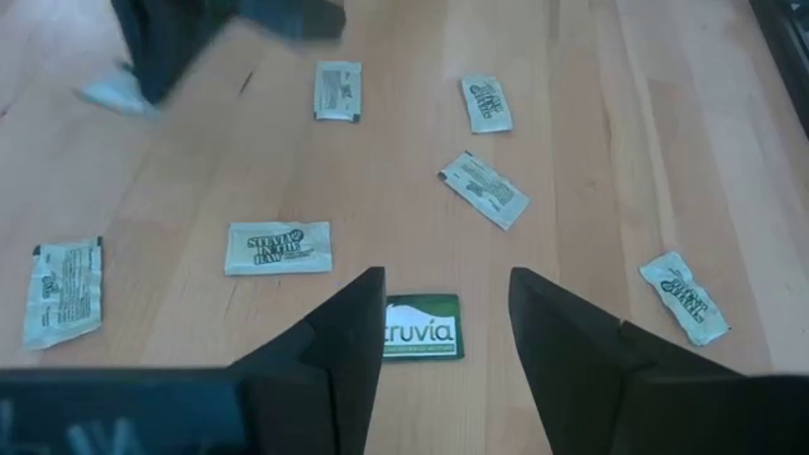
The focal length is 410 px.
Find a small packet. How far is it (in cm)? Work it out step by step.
Position in the image: (273, 248)
Endpoints: (228, 248), (330, 248)
Size in pixels = 330 - 228 = 102 px
Real size ≈ 6.2 cm
Distance = focal length * real size / size in pixels = 410 * 6.2 / 102 = 24.9 cm
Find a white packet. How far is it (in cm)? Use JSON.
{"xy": [666, 273], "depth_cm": 28.2}
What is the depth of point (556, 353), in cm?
7.8
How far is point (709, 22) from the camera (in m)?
0.43
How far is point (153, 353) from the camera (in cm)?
21.8
